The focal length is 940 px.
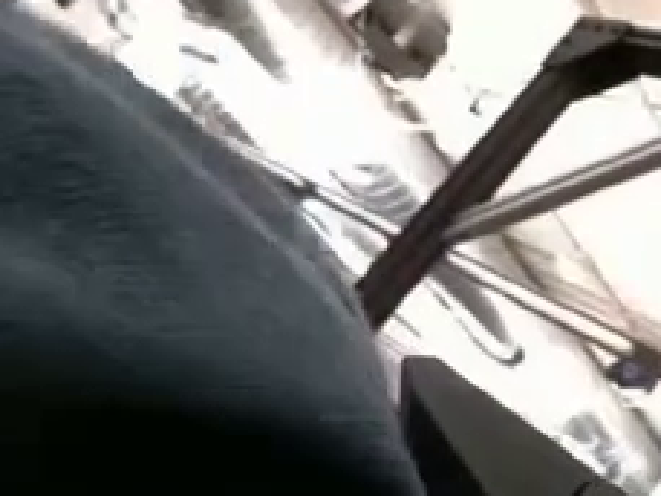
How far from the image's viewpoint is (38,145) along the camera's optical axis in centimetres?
8.9

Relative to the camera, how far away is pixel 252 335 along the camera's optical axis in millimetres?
83

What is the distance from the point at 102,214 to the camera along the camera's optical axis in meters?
0.088

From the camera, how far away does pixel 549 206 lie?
0.791 metres

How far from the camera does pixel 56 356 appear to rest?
0.078m

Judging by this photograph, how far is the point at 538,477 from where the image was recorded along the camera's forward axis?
75 mm

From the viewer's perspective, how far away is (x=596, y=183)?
0.773m

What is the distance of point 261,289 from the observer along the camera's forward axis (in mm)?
87

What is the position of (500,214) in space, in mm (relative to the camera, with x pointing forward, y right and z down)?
(807, 143, -29)

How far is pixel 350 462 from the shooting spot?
0.263ft
